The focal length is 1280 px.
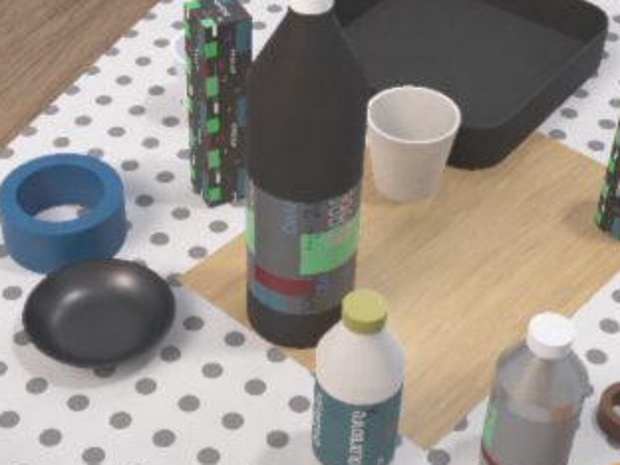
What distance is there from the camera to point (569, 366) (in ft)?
2.83

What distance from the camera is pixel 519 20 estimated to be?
1.39 m

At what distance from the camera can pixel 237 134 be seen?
1.11 meters

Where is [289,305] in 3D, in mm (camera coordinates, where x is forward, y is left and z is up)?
(994, 16, -56)

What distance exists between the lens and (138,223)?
1133mm

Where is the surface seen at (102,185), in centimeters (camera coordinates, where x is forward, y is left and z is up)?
(110.7, 18.1, 4.1)

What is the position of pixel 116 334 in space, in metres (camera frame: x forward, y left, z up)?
(1.027, 0.156, -0.083)

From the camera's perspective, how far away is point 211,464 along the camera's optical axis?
939mm

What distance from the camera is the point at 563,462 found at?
2.999 feet

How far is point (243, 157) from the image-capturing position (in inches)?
44.49

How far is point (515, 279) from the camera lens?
1095mm

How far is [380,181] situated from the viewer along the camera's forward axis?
1.16 m
